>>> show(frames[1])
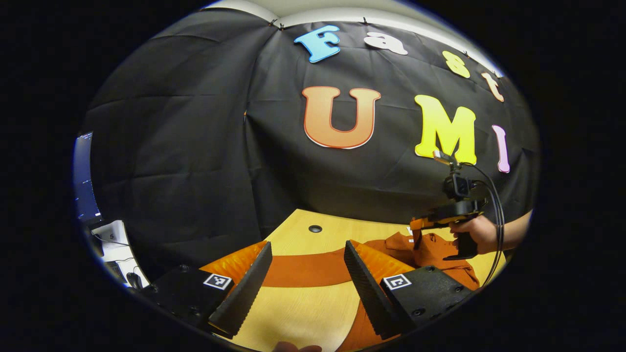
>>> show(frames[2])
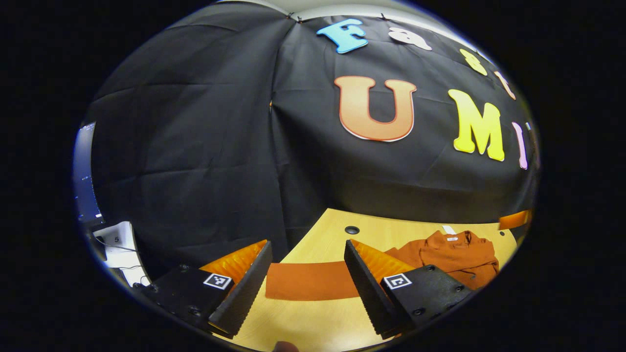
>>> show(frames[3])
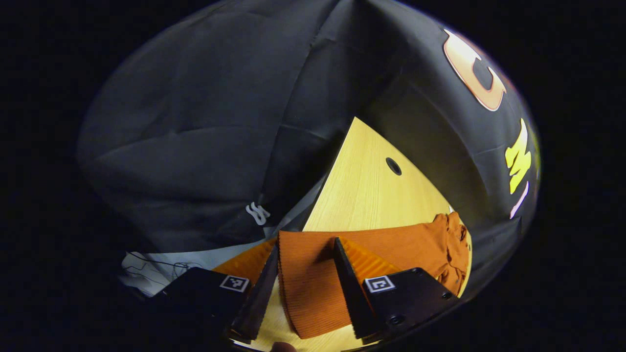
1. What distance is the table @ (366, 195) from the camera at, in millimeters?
210mm
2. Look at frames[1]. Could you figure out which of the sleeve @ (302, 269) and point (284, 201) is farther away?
point (284, 201)
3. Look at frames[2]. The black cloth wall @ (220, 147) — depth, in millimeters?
536mm
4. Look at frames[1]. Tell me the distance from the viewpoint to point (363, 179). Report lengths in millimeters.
620mm
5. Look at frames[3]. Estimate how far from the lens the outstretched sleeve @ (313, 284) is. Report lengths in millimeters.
100mm
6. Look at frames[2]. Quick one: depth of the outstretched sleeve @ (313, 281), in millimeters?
291mm
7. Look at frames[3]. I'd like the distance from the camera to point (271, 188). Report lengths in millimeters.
555mm
